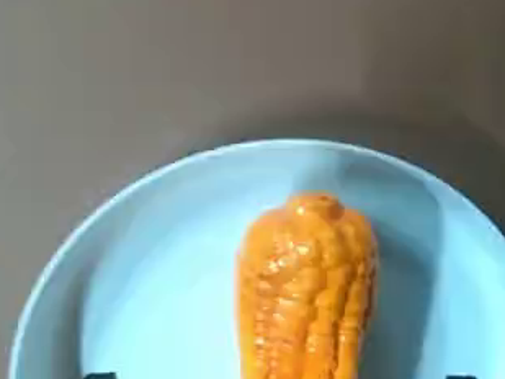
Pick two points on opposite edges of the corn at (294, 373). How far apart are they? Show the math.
Physical size ~ 3.7 cm
Edges: (240, 371), (356, 376)
Size in the image = sqrt((356 - 240)**2 + (376 - 371)**2) = 116 px
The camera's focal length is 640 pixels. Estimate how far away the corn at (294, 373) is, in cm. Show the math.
Depth = focal length * physical size / size in the image = 640 * 3.7 / 116 = 20.4 cm
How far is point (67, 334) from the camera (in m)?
0.219
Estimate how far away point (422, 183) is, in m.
0.212
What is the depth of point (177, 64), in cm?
20.6
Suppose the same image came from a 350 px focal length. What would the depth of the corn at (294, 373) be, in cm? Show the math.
Depth = focal length * physical size / size in the image = 350 * 3.7 / 116 = 11.2 cm
